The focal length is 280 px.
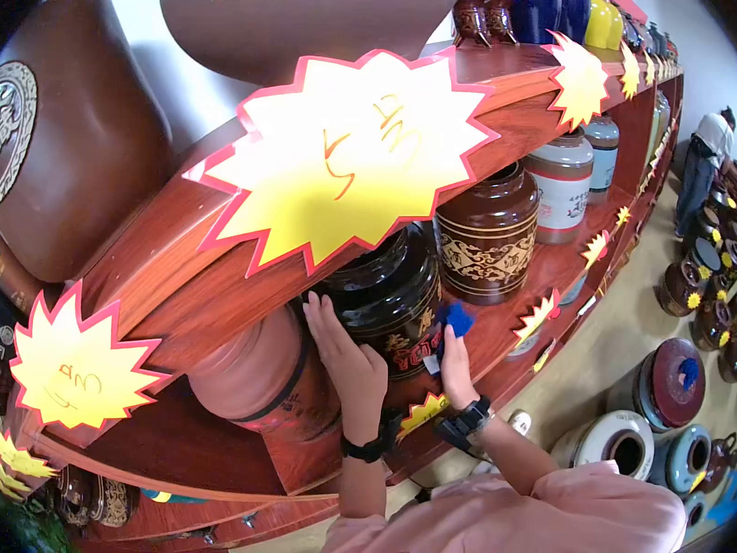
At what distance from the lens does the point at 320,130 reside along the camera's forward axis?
98 mm

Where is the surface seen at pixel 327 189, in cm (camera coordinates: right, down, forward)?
(-1.7, -3.6, 11.4)

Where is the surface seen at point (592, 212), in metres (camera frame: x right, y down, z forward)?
(0.683, -0.201, 0.650)

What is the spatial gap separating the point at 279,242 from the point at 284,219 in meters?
0.012

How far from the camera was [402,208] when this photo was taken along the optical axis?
5.72 inches

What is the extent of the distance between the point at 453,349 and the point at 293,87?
1.315 ft

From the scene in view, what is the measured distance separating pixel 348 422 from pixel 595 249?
644 millimetres

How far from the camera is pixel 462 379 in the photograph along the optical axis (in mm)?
380

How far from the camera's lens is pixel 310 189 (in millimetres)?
109

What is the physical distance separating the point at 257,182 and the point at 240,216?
1.5cm

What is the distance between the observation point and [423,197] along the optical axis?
0.484 ft

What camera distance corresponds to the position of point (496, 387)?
0.908m

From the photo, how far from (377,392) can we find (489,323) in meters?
0.280

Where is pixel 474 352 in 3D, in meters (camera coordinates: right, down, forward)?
(0.188, 0.134, 0.468)

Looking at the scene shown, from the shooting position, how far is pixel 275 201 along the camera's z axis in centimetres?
10.4

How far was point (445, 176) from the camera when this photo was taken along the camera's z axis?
0.470ft

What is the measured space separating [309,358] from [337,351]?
0.048 meters

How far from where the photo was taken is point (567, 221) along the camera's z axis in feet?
1.615
